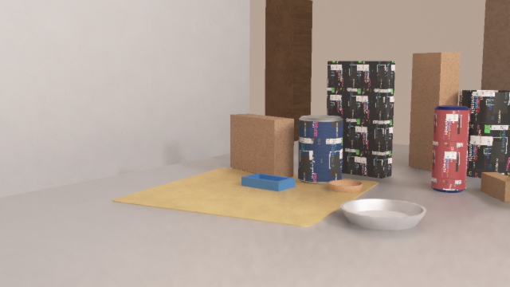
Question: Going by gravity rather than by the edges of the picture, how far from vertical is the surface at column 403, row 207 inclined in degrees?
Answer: 33

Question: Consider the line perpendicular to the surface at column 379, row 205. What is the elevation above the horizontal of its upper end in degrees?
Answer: 33

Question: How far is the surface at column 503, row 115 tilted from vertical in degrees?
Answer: 1

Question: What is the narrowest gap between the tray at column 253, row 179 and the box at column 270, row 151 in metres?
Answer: 0.04

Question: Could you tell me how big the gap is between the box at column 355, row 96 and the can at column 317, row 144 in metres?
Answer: 0.06

